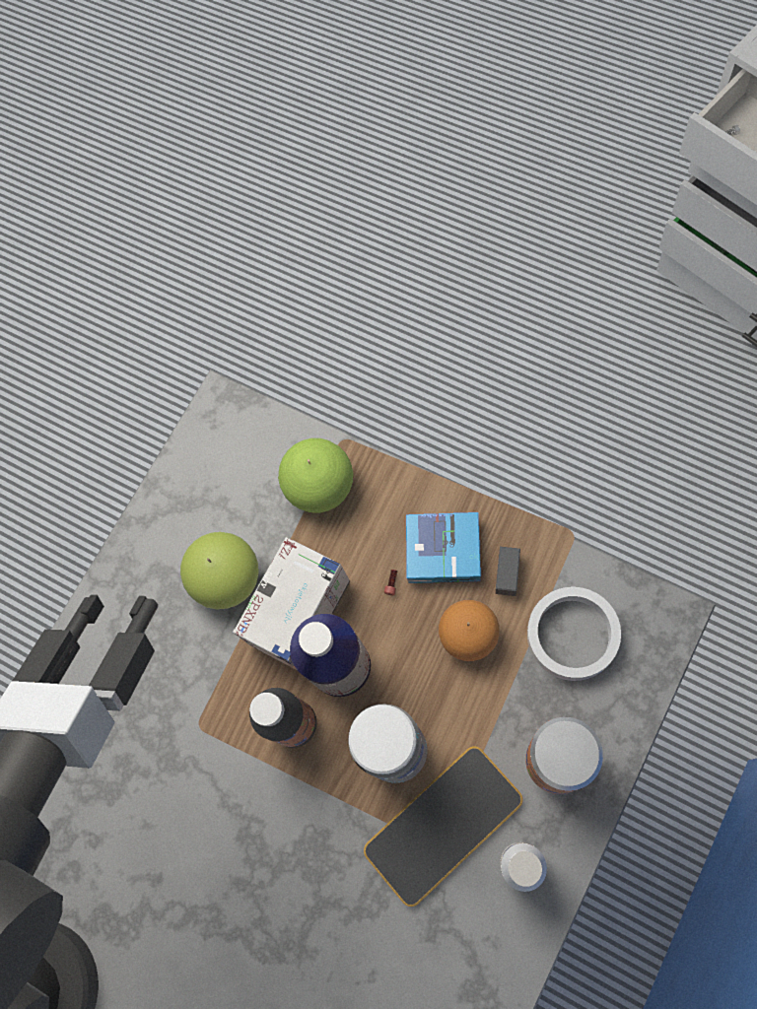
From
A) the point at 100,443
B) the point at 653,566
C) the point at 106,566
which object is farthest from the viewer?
the point at 100,443

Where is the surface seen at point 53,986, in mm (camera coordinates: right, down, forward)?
(-314, 467, 972)

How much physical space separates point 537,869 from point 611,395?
4.393 ft

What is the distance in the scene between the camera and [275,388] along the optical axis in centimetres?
216.0

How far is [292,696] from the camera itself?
3.212ft

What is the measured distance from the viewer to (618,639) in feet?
3.42

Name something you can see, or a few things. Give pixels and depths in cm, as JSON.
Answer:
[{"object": "bottle", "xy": [283, 717], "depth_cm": 95.3}]

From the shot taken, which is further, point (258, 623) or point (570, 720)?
point (258, 623)

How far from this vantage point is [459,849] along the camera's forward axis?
101.1 cm

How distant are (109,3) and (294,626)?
2132 millimetres

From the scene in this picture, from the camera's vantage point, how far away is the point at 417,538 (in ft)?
3.59

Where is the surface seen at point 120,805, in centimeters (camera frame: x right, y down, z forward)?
(-27.4, 32.0, 106.7)

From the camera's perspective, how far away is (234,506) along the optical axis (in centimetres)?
115.6

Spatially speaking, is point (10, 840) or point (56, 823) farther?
point (56, 823)

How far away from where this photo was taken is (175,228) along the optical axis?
2.31 metres

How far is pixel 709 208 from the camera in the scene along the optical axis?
1.83 meters

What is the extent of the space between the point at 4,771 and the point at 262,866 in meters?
0.45

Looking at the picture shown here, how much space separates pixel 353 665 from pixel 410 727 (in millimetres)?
93
